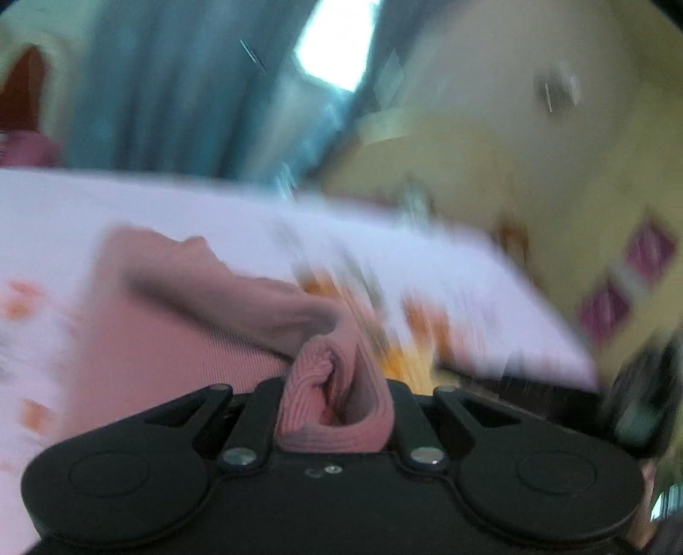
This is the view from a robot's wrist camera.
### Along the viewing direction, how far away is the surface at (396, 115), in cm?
127.1

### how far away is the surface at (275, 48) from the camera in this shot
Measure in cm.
86.4

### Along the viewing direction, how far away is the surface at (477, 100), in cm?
129.6

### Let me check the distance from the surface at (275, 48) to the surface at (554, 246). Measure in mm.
2482

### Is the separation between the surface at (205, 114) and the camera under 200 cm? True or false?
true

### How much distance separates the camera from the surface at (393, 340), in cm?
39.3

